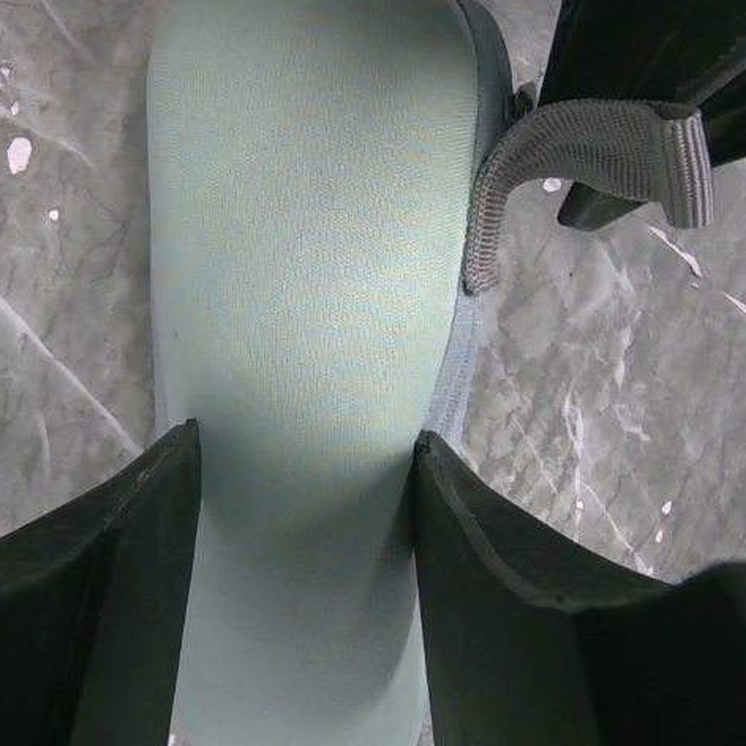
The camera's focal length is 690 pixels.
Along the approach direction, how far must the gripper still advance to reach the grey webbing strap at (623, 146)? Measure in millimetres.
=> 20mm
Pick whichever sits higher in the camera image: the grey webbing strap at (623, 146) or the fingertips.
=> The grey webbing strap at (623, 146)
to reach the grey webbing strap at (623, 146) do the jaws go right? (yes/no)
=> Yes
